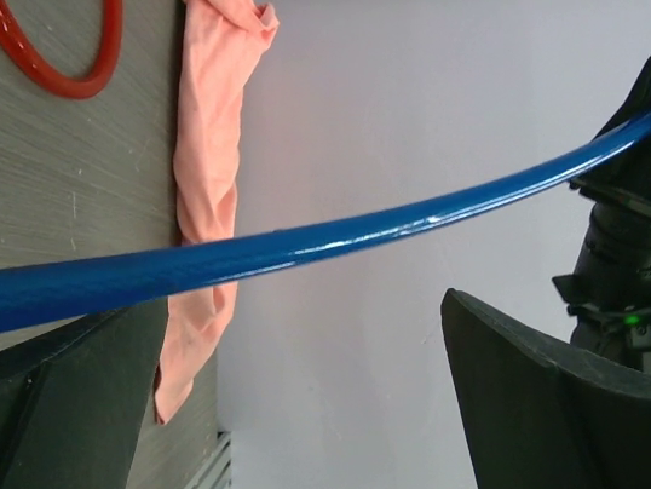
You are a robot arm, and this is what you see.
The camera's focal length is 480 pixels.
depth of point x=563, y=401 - 8.1 centimeters.
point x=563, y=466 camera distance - 8.1 centimeters.
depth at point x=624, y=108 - 26.3 centimeters.
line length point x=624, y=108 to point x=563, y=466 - 24.7 centimeters.
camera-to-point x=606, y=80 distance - 76.2 centimeters.
